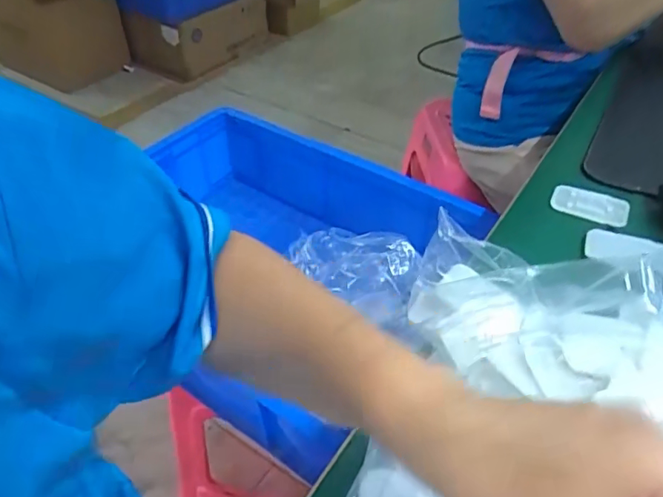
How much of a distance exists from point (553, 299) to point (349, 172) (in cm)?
44.7

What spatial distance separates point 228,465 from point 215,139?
68.9cm

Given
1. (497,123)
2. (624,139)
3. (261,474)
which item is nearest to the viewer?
(624,139)

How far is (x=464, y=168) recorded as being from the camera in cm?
92.8

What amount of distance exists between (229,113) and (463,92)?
0.389 metres

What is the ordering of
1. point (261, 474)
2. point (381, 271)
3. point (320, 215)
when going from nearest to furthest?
1. point (381, 271)
2. point (320, 215)
3. point (261, 474)

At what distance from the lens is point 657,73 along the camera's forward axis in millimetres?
625

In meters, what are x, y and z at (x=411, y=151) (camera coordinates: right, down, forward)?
(0.177, -0.215, 1.148)

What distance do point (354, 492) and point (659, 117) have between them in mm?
548

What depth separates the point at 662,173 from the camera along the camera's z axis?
0.548m

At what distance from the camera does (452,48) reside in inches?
43.94

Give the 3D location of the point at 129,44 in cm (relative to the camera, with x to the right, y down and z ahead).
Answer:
(-91.5, -92.5, 234.5)

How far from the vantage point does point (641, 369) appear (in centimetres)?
35.8

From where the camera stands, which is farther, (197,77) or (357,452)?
(197,77)

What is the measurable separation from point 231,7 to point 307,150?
1674 millimetres

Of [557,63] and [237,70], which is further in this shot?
[237,70]

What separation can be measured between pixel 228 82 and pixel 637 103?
1.765 meters

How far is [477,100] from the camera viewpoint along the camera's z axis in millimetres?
830

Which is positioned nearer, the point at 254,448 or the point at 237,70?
the point at 254,448

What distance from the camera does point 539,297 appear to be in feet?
1.307

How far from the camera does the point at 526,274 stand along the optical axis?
403mm

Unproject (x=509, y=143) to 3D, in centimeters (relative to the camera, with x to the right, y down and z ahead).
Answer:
(28.4, -16.8, 82.9)

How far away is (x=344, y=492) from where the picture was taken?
30.7cm
